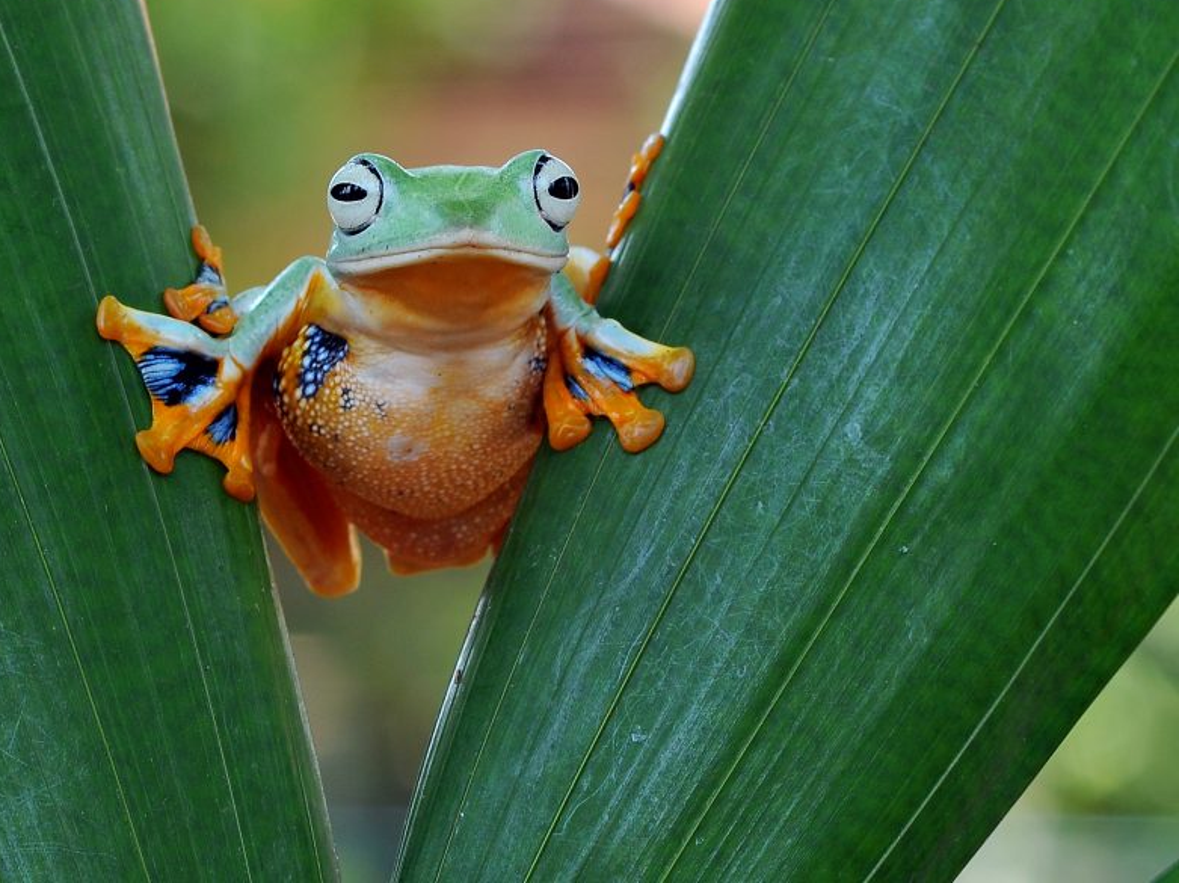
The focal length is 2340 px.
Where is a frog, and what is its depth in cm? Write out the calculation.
Pixel: (402, 363)
Edge pixels: (138, 446), (597, 293)
Apparent span = sqrt((597 - 138)^2 + (446 - 293)^2) = 484 px
True span ≈ 4.2 cm
Depth = focal length * true span / apparent span = 2340 * 4.2 / 484 = 20.3 cm
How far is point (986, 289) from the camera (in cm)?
15.6
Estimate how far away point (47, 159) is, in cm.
16.1
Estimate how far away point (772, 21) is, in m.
0.166
